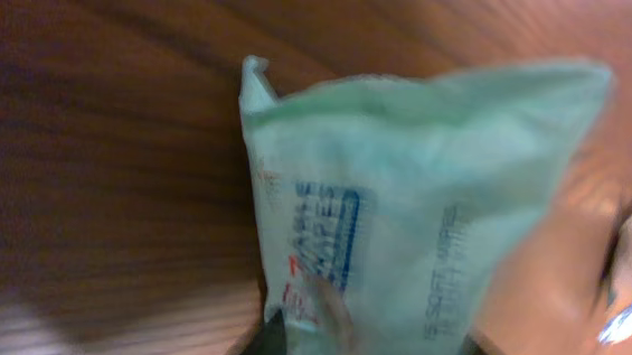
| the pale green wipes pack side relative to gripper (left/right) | Right. |
